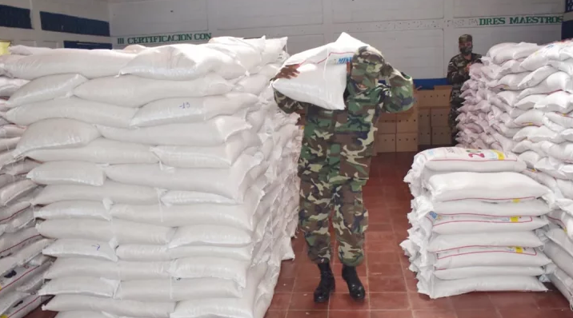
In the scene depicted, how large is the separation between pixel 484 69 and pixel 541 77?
164 cm

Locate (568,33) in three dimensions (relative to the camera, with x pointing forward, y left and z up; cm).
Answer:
(754, -419, 186)

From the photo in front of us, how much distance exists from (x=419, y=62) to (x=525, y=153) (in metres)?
4.93

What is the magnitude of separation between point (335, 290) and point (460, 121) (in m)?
3.56

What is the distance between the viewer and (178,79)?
7.73 feet

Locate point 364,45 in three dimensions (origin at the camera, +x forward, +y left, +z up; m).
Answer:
(2.85, -0.43, 0.63)

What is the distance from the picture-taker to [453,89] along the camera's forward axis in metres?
6.32

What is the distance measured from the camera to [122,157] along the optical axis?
249 cm

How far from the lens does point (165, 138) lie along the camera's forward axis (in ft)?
7.98

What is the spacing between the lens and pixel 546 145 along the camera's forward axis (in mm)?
3114

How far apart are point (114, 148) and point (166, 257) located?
589mm

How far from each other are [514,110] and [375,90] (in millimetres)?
1599

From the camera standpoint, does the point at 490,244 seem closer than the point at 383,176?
Yes

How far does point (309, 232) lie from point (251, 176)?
0.57 metres

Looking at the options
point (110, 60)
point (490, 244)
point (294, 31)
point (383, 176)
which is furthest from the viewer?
point (294, 31)

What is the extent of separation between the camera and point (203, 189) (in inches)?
96.3

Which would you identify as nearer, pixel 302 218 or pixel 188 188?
pixel 188 188

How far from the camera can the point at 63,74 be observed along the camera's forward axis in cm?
250

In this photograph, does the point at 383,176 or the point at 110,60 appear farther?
the point at 383,176

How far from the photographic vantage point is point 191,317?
2520 mm

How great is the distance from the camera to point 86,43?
7.70 meters

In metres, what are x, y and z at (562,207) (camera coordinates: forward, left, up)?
(2.87, -1.56, -0.27)

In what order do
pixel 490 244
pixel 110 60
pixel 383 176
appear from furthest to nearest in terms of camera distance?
pixel 383 176 → pixel 490 244 → pixel 110 60
